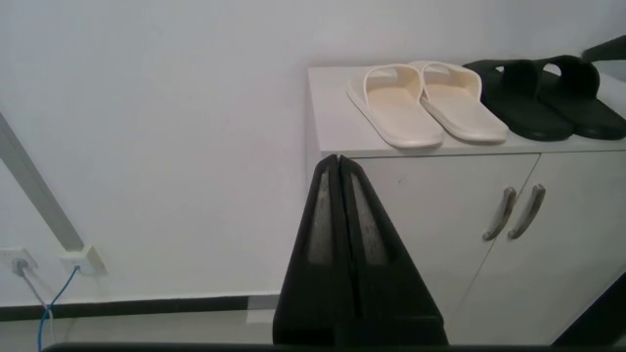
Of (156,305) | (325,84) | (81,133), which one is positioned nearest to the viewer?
(325,84)

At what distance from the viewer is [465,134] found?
0.304 m

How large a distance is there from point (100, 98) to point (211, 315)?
0.583 m

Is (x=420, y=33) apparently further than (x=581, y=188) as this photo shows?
Yes

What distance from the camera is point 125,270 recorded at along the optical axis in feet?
2.354

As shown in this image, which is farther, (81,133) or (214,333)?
(214,333)

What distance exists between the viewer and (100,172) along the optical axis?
0.562 meters

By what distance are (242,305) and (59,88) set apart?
24.00 inches

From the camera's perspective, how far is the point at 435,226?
366 mm

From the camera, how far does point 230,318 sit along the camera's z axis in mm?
815

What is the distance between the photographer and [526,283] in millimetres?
461

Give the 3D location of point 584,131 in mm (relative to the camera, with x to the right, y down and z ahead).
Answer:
(285, -50, 326)

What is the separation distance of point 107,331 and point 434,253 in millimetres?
814

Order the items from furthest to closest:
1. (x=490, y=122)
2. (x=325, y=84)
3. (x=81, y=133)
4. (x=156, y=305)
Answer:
1. (x=156, y=305)
2. (x=81, y=133)
3. (x=325, y=84)
4. (x=490, y=122)

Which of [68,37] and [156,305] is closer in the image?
[68,37]

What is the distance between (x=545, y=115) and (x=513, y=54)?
239 mm

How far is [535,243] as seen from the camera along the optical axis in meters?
0.405

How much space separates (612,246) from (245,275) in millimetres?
674

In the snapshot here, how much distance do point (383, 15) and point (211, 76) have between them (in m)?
0.273

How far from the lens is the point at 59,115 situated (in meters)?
0.498

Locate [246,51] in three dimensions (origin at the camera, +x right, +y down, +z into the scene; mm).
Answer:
(-95, -191, 470)

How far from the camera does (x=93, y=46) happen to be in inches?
17.60

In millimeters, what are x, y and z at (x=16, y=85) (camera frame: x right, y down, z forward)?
(-439, -140, 469)
